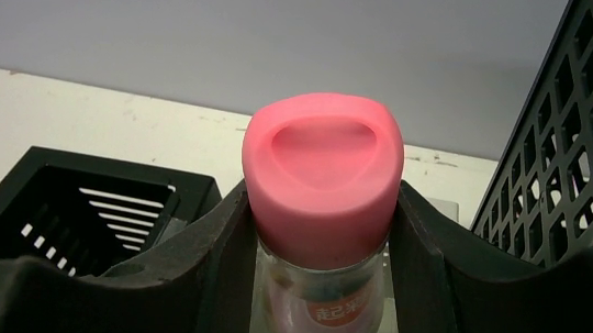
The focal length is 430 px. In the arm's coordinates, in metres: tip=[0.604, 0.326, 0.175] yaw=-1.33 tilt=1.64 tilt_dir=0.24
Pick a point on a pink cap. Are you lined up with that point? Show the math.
Pink cap: pixel (320, 178)
Where the gripper would land if lowered straight down: (321, 193)
Offset right in the picture ≈ 0.001 m
Offset up in the picture ≈ -0.024 m (measured in the arm's xy plane; from this camera angle, the point appears above the landing spot)
Picture right, in the arm's axes = (cos(yaw), sin(yaw)) = (cos(-1.33), sin(-1.33)) = (0.238, -0.971)
Picture up, in the arm's axes = (-sin(yaw), cos(yaw)) = (0.971, 0.238)
Move = offset right × picture right + offset up × picture up = 0.001 × (0.238, -0.971) + (-0.024) × (0.971, 0.238) = (-0.023, -0.007) m
New position = tip + move = (0.604, 0.326) + (-0.023, -0.007) = (0.581, 0.319) m
Length of the move = √((-0.023)² + (-0.007)²) = 0.024 m
Lined up (within 0.02 m)? 0.024 ≥ 0.02, so no
